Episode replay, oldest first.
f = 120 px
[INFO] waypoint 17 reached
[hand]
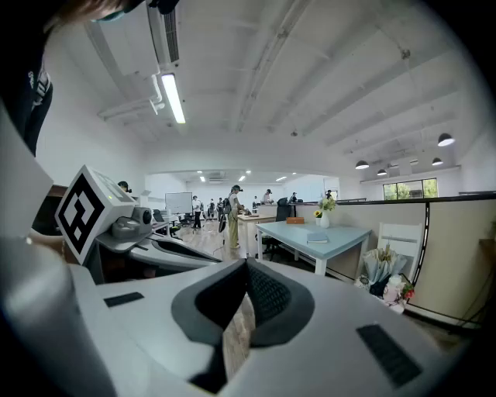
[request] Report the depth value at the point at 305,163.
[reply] ~4.15 meters
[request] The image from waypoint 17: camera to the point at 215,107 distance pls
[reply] ~2.36 meters
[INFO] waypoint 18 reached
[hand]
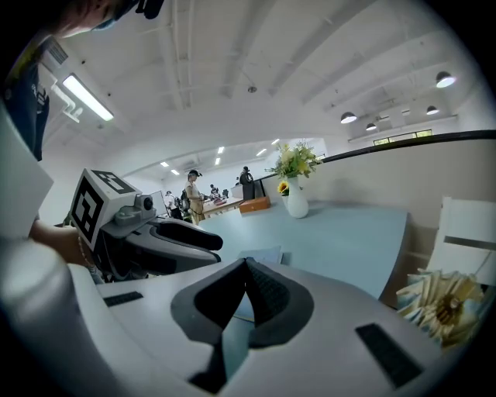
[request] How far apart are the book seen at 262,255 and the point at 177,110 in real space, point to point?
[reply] ~3.65 meters
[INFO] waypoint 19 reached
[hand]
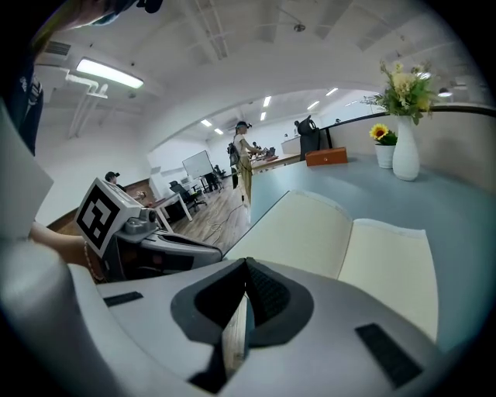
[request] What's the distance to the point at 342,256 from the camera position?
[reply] ~0.13 meters
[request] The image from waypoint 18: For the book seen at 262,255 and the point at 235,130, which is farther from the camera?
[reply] The point at 235,130
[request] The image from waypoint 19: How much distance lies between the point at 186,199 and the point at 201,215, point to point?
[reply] ~0.84 meters
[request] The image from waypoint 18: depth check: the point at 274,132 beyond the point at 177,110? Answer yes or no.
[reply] Yes
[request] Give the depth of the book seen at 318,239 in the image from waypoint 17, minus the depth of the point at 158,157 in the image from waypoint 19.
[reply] -2.13 meters
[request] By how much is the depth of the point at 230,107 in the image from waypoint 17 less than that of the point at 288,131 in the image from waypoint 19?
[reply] 1.76 meters
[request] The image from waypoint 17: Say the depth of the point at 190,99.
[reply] ~1.97 meters
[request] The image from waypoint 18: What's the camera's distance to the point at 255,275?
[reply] ~0.09 meters
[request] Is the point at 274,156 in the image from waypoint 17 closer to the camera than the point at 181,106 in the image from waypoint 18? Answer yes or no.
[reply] No
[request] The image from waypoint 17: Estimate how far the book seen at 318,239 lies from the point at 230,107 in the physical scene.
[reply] ~3.21 meters
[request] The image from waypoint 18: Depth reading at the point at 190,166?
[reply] ~4.73 meters
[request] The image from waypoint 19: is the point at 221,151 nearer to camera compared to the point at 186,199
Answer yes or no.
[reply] No
